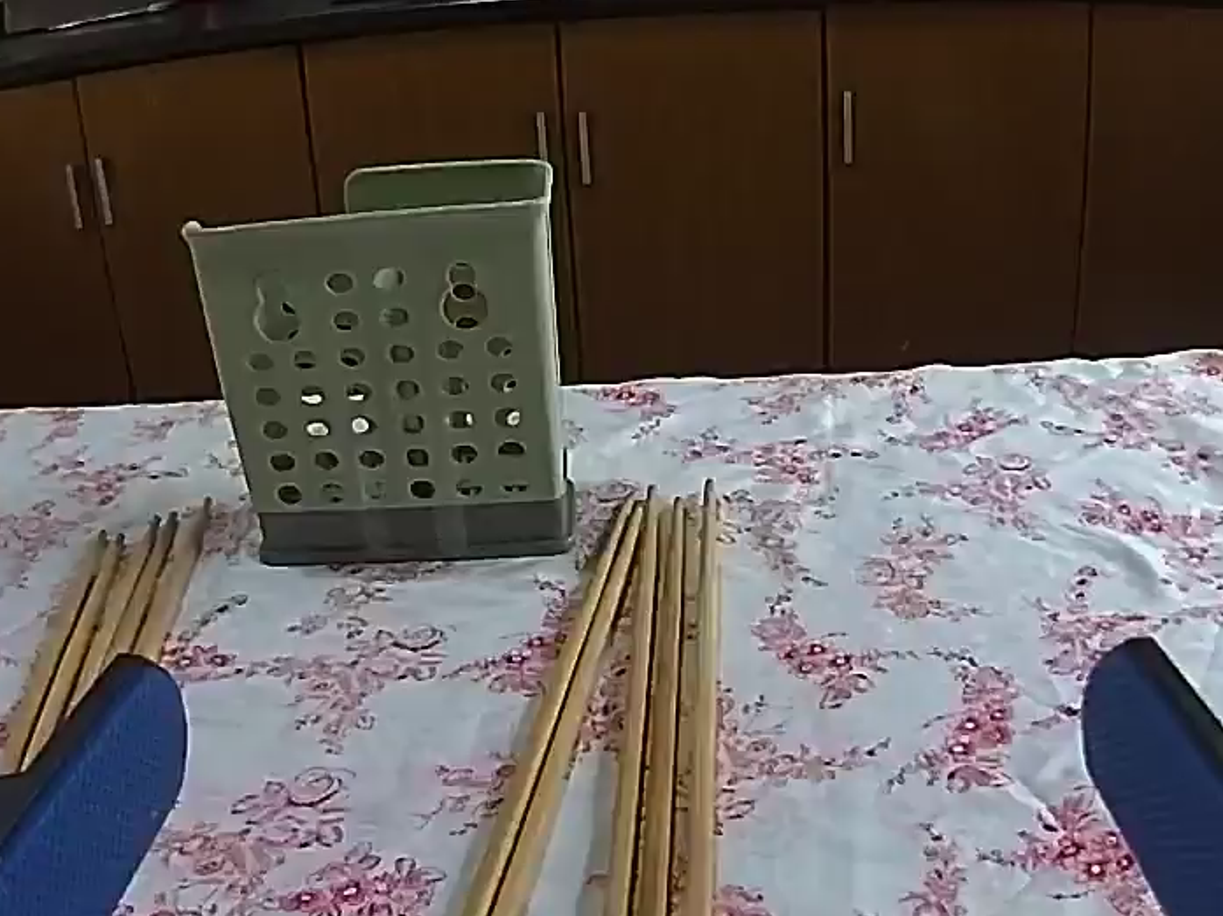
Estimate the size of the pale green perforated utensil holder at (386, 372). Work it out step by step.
Physical size: about 15.0 cm
Edge pixels: (364, 174), (391, 561)
Size in pixels = sqrt((391 - 364)^2 + (561 - 174)^2) = 388 px
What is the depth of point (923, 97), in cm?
147.8
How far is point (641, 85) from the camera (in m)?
1.471
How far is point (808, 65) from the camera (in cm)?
146.2
